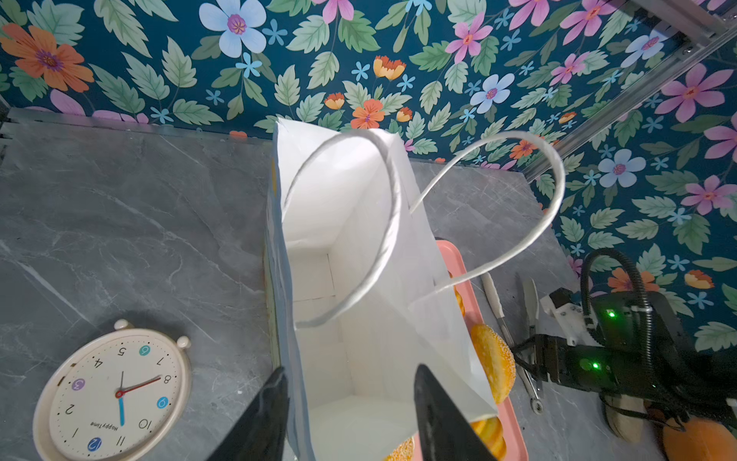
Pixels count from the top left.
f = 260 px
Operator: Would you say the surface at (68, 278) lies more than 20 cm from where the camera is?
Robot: Yep
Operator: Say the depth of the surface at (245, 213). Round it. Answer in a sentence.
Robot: The estimated depth of the surface at (245, 213) from the camera is 44 cm.
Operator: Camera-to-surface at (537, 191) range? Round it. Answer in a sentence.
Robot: The camera sees the surface at (537, 191) at a depth of 82 cm.
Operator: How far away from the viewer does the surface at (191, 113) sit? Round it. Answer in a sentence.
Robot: Along the camera's viewing axis, the surface at (191, 113) is 46 cm out.
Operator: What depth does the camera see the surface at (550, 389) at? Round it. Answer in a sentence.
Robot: Relative to the camera, the surface at (550, 389) sits at a depth of 49 cm.
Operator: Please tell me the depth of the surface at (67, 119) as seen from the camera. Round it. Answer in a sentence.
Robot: Measured from the camera, the surface at (67, 119) is 42 cm away.
